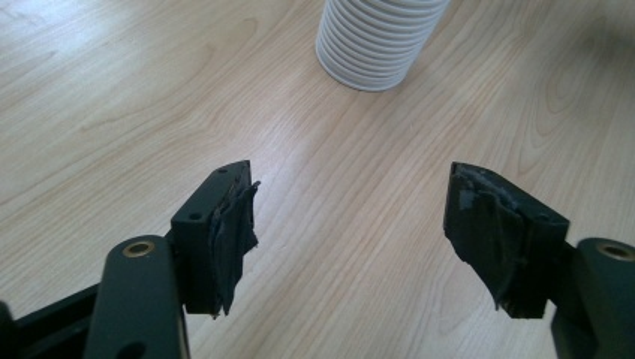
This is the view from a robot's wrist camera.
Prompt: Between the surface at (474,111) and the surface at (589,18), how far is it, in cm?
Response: 21.2 centimeters

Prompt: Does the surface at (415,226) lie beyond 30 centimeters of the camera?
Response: no

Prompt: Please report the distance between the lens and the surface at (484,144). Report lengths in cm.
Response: 23.3 centimeters

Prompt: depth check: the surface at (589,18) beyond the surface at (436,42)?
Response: yes

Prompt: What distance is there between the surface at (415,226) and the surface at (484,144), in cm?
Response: 9.0 centimeters

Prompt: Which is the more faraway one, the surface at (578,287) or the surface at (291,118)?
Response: the surface at (291,118)

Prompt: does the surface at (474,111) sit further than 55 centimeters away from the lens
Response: no

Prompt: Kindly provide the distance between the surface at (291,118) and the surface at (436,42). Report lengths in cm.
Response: 15.0 centimeters

